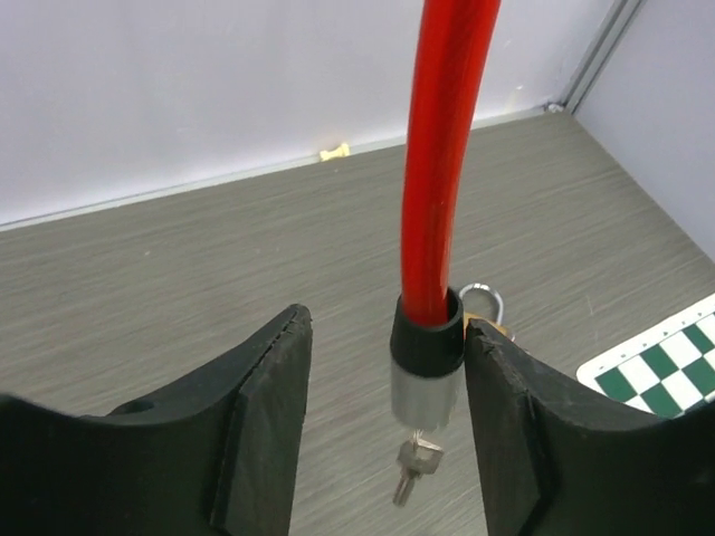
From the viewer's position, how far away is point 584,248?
2.022 feet

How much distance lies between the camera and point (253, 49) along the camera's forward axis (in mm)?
500

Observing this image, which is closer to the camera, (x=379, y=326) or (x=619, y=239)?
(x=379, y=326)

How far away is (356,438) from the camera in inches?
17.21

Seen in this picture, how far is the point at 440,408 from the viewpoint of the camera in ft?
0.450

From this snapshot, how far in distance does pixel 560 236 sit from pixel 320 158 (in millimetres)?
336

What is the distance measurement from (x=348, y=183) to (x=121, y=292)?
11.27 inches

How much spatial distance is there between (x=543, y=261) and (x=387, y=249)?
0.202 m

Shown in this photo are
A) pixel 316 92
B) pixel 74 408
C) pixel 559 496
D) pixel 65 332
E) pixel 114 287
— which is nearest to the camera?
pixel 559 496

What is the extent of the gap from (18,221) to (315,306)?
1.040ft

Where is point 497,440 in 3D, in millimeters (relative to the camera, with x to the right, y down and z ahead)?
(29, 36, 98)

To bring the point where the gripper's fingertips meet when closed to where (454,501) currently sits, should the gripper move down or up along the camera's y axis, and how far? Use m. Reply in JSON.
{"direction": "down", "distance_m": 0.187}

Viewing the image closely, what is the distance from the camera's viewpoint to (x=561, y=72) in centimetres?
76.2

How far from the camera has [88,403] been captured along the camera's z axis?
0.426 m

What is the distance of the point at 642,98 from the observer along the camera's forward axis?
2.323ft

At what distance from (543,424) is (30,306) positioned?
51.6cm

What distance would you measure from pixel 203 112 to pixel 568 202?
488mm

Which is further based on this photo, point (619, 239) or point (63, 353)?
point (619, 239)

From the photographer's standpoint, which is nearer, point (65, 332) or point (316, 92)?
point (65, 332)

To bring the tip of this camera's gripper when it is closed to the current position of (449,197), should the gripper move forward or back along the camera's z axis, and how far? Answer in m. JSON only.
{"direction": "back", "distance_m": 0.049}

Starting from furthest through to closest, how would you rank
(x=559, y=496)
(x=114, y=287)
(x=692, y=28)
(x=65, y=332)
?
(x=692, y=28), (x=114, y=287), (x=65, y=332), (x=559, y=496)

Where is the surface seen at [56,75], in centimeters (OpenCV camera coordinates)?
(-25.9, -16.7, 43.9)

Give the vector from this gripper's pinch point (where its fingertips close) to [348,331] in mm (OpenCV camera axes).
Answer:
(-19, 46, 349)

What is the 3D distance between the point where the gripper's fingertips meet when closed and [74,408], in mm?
381

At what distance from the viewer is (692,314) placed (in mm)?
575

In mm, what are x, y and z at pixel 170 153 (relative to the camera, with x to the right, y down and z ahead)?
(-206, -127, 553)

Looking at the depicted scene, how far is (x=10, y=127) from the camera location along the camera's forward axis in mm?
458
